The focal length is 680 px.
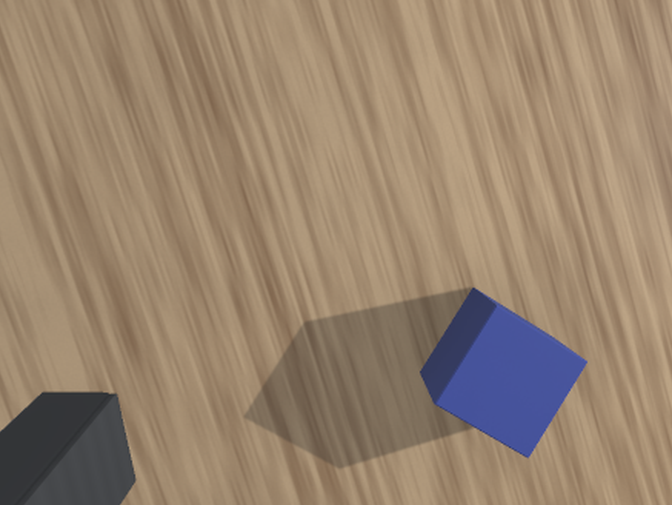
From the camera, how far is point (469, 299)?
8.21 inches

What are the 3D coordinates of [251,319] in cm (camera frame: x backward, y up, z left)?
(-21.4, -2.0, 2.4)

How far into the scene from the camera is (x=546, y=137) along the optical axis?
208mm

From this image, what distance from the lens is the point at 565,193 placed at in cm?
21.0

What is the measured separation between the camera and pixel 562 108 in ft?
0.680

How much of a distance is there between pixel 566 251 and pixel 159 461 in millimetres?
139

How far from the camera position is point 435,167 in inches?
8.24

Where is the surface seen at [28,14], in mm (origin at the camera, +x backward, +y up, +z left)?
(-205, 66, 83)

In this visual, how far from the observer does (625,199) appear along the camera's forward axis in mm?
210

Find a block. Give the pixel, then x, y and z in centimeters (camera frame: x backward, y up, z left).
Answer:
(500, 373), at (-18.4, -3.3, -4.5)

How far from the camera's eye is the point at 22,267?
212mm

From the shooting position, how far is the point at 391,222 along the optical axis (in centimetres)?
21.1
